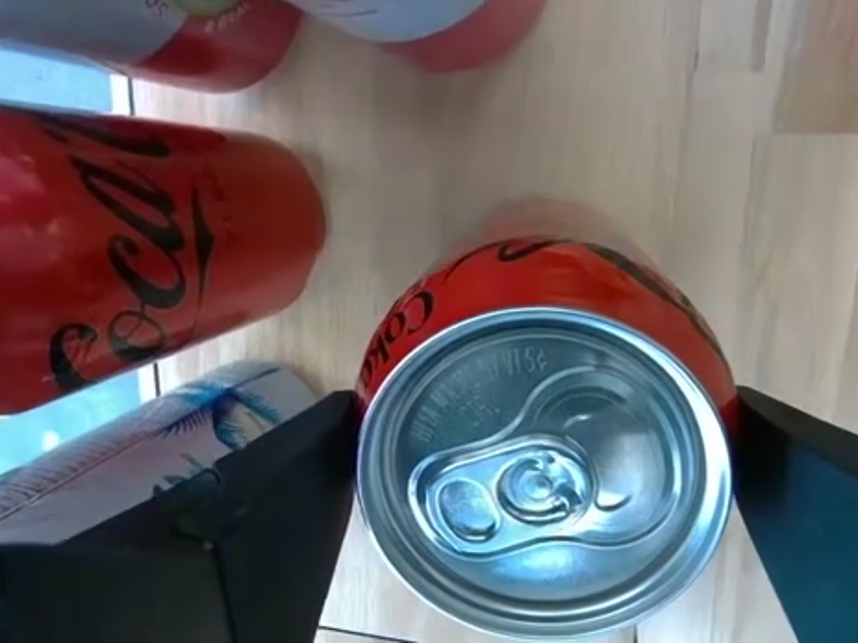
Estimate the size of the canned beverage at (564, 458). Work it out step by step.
Actual span ≈ 6.0 cm
Opposite edges: (402, 296), (689, 583)
Span in the image = √((689 - 402)² + (583 - 296)²) = 406 px
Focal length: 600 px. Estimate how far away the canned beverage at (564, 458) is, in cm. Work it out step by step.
Depth = focal length · actual span / span in the image = 600 · 6.0 / 406 = 8.9 cm
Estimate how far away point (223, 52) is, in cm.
16.7
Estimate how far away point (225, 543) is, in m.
0.061
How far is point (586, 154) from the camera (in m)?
0.193
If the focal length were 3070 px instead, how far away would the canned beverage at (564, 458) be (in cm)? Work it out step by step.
Depth = focal length · actual span / span in the image = 3070 · 6.0 / 406 = 45.4 cm
